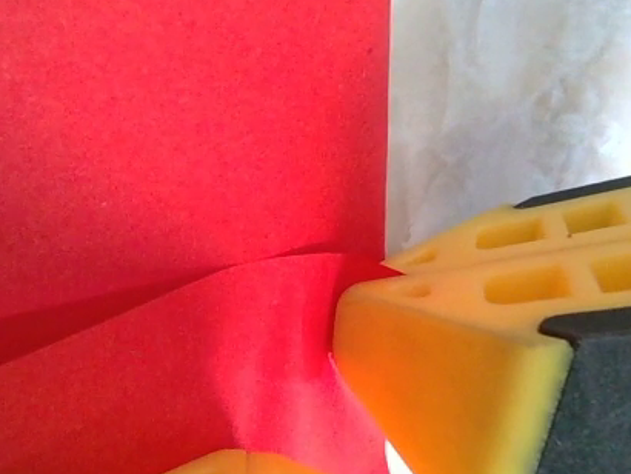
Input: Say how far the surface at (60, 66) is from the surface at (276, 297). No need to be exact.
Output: 4 cm.
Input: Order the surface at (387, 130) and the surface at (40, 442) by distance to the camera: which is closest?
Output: The surface at (40, 442).
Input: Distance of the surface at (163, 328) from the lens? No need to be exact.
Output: 8 cm.
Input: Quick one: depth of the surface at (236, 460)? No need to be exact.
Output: 8 cm.
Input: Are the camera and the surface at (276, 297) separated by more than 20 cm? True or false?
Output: False.
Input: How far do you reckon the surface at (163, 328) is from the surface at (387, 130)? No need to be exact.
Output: 5 cm.
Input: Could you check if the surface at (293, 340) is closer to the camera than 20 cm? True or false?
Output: True.
